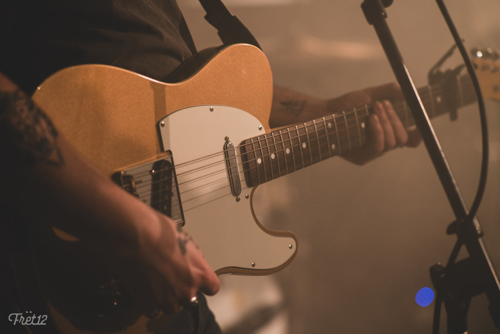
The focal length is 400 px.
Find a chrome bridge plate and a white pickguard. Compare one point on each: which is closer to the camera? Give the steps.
Chrome bridge plate: pixel (154, 186), depth ≈ 44.6 cm
White pickguard: pixel (214, 190), depth ≈ 49.4 cm
Depths: 44.6 < 49.4
Answer: chrome bridge plate
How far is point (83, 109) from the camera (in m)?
0.41
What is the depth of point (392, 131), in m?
0.70
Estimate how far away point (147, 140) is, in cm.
44.4
